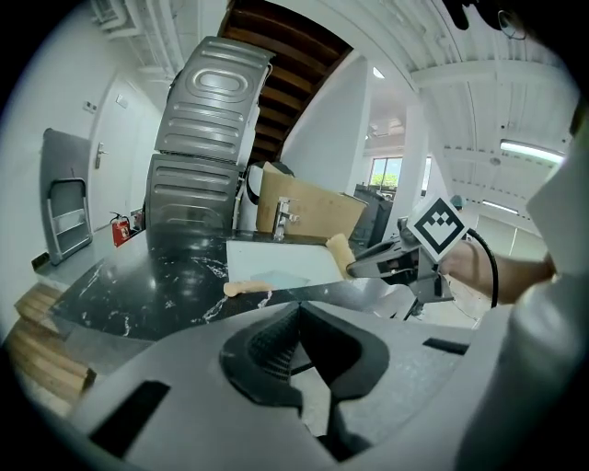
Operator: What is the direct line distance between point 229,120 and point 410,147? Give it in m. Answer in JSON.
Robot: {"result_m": 1.88}
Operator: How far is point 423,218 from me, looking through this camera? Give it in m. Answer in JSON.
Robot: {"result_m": 0.14}
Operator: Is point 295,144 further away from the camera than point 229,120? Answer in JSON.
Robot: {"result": true}
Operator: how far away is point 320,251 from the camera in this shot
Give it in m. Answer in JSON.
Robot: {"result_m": 0.62}
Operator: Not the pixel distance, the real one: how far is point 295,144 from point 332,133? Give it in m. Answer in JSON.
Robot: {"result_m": 0.83}
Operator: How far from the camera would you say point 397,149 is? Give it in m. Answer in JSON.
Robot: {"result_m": 2.88}
